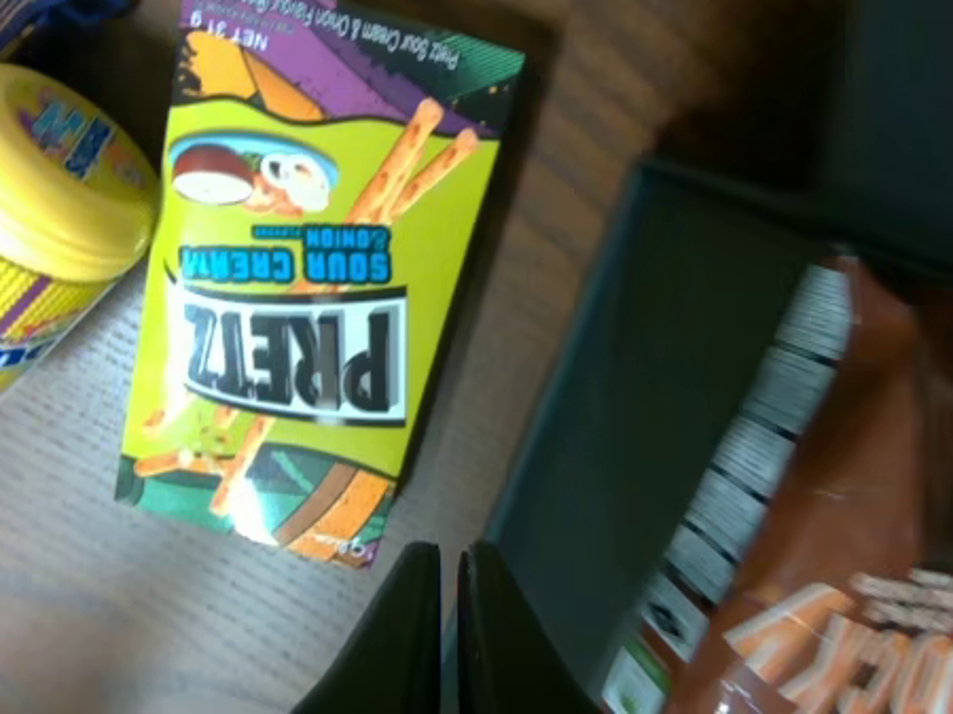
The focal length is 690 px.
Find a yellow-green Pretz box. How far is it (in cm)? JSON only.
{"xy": [342, 109], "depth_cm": 16.0}
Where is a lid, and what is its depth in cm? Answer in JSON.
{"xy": [30, 170], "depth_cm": 14.7}
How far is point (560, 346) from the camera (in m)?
0.203
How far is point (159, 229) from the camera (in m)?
0.172
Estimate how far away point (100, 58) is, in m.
0.186
